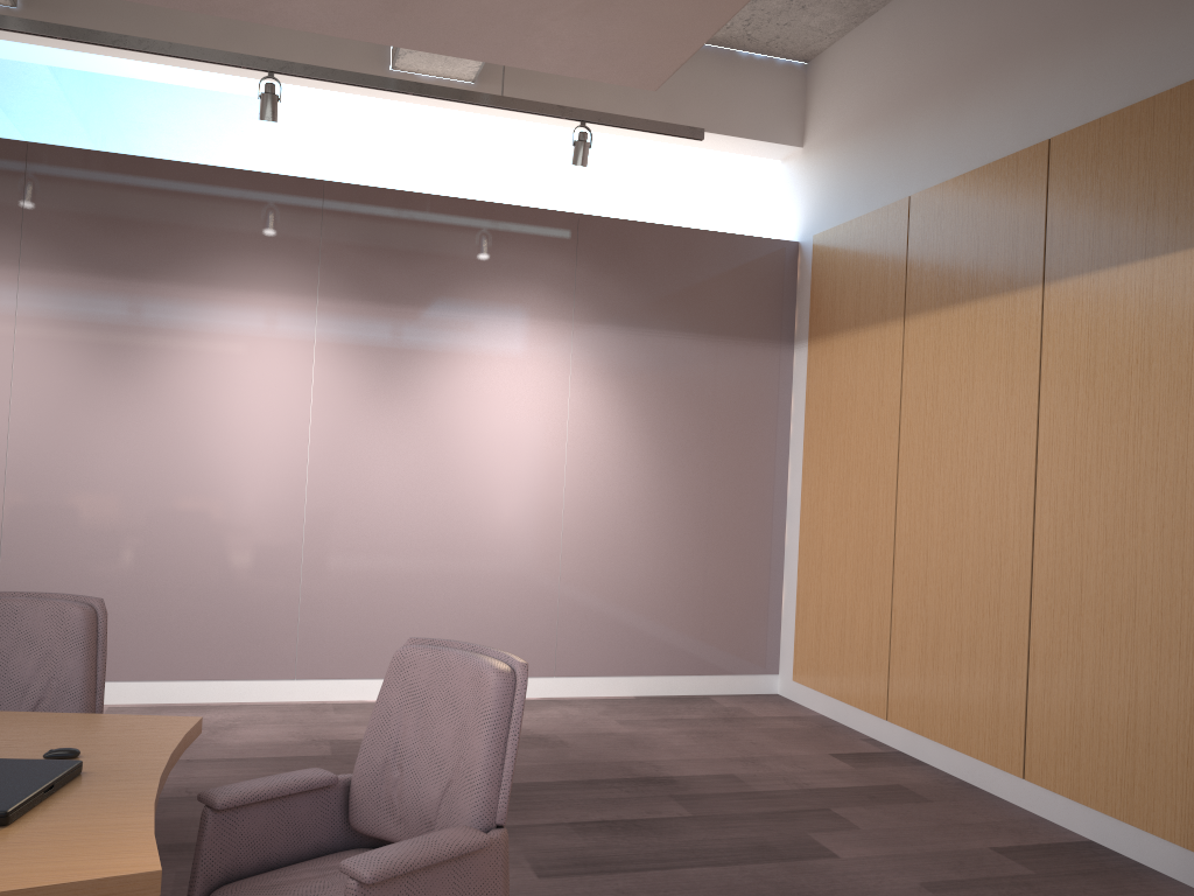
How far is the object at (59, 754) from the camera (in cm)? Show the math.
Edges: (44, 753), (80, 753)
Actual span ~ 7.6 cm
Apparent span = 80 - 44 = 36 px
Focal length ~ 1030 px
Distance = focal length * actual span / apparent span = 1030 * 7.6 / 36 = 217.4 cm
